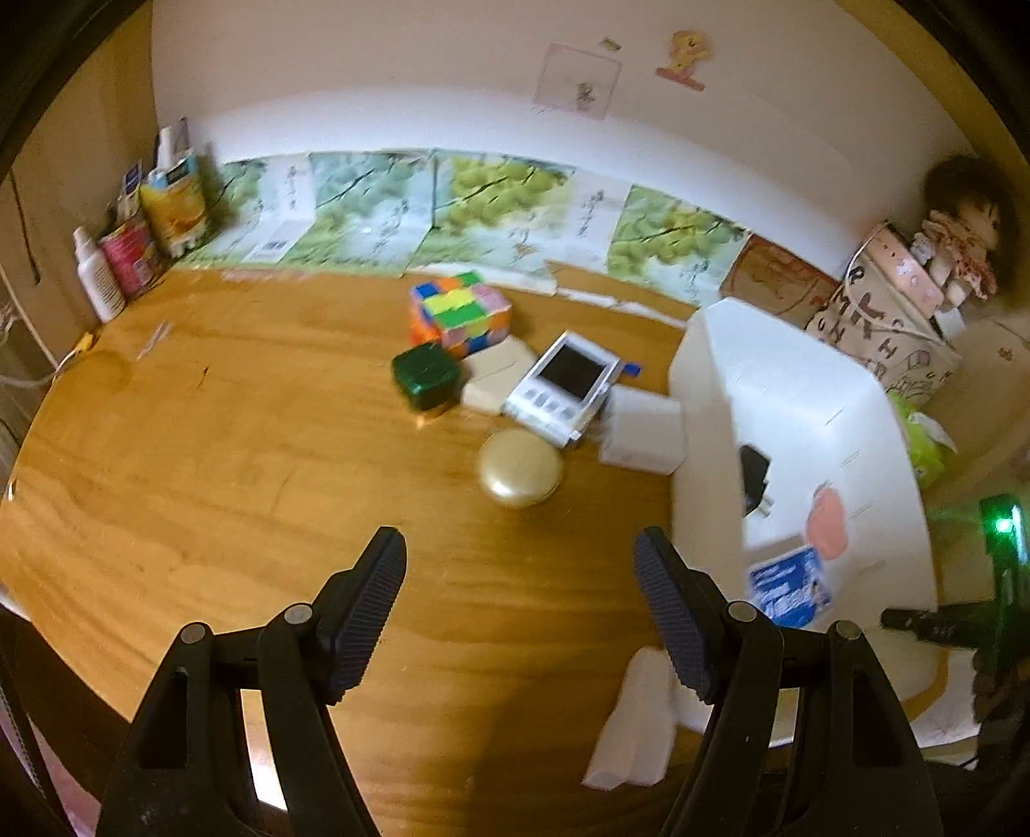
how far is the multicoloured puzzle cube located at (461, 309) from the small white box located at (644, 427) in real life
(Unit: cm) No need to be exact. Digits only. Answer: 15
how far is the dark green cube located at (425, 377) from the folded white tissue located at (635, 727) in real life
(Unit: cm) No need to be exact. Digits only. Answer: 25
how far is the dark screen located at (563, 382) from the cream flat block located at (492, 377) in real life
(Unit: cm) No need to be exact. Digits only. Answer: 5
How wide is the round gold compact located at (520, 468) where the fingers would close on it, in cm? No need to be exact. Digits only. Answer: 5
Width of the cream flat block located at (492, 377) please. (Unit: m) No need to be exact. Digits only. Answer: 0.04
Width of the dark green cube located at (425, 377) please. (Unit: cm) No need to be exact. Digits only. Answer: 4
